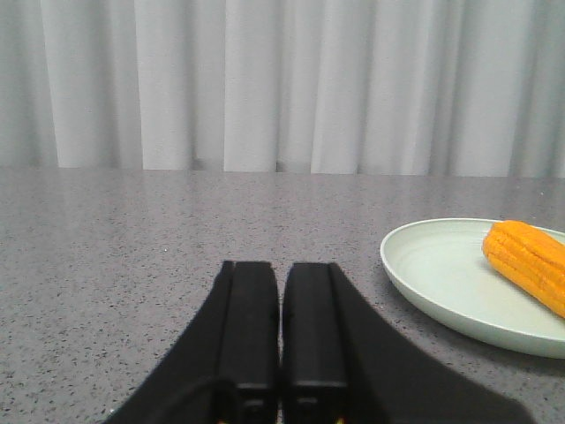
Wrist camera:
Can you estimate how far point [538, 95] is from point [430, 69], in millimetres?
184 millimetres
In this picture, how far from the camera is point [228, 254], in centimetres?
41.0 centimetres
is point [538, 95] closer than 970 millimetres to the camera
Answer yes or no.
Yes
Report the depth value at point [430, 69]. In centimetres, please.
66.8 centimetres
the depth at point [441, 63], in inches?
26.7 inches
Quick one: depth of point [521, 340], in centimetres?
25.5 centimetres
